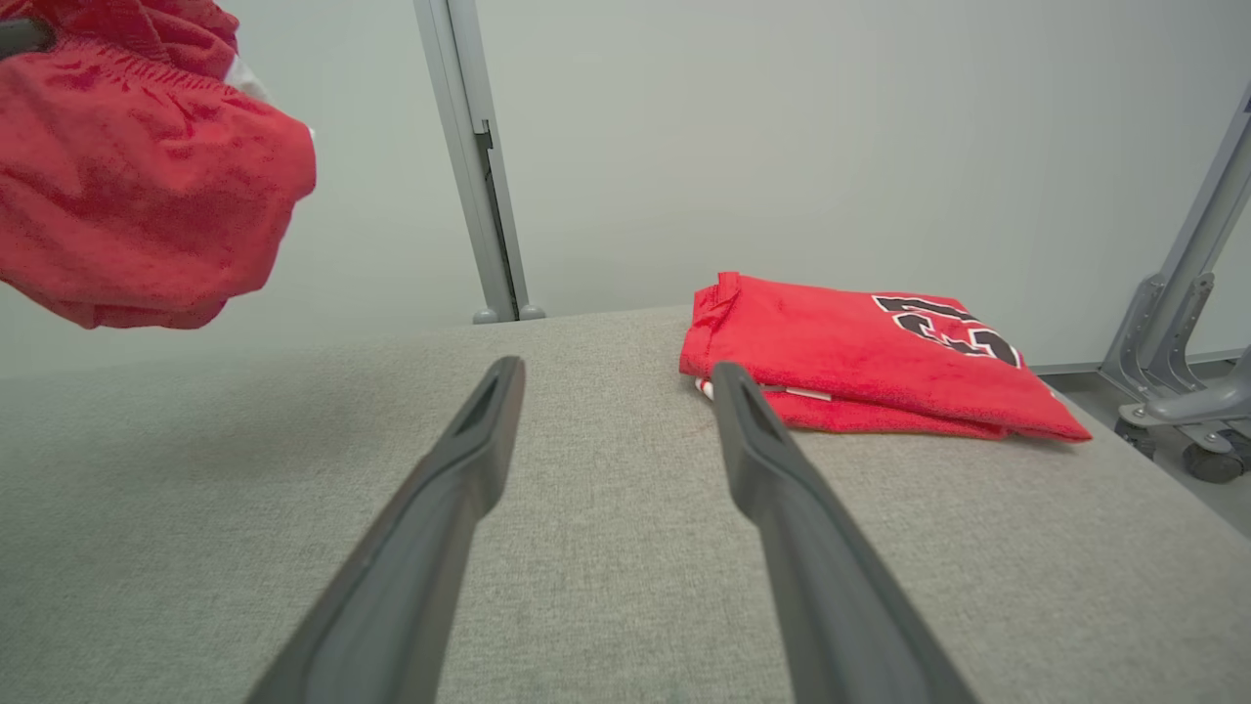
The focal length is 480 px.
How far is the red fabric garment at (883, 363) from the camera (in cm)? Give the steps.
True size ~ 20.7 cm
Endpoints: (685, 340), (1042, 382)
Size in the image = sqrt((1042 - 685)**2 + (382 - 340)**2) = 359 px
Distance from the camera = focal length * true size / size in the image = 480 * 20.7 / 359 = 27.7 cm
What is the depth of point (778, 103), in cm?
58.0
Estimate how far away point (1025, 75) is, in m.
0.554
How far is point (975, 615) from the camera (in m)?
0.176
